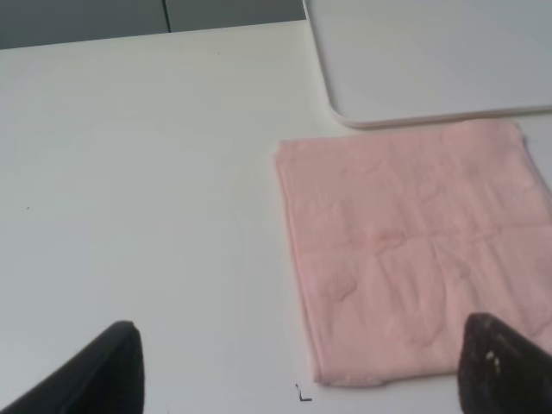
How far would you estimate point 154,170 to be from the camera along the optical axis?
19.90 inches

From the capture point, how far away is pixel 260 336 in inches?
15.57

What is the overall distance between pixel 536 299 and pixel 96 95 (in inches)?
18.63

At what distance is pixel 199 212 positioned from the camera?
47.2 centimetres

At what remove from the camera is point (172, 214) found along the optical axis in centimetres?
47.1

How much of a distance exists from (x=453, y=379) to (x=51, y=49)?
0.561 metres

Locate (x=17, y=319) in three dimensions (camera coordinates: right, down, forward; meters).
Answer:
(-0.198, 0.089, 0.407)

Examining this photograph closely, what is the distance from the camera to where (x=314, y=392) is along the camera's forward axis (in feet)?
1.211

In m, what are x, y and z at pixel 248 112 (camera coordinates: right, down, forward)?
(-0.028, -0.097, 0.557)

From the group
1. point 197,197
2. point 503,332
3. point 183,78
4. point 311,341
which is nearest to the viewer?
point 503,332

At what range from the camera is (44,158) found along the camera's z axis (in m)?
0.517

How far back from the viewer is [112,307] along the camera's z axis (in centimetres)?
41.3

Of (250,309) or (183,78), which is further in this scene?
(183,78)

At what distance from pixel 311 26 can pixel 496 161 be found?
0.274 m

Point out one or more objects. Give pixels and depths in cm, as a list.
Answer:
- pink towel (414, 251): 44.1 cm

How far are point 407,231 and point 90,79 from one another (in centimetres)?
38.8

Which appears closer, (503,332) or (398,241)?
(503,332)

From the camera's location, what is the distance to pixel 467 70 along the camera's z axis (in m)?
0.594
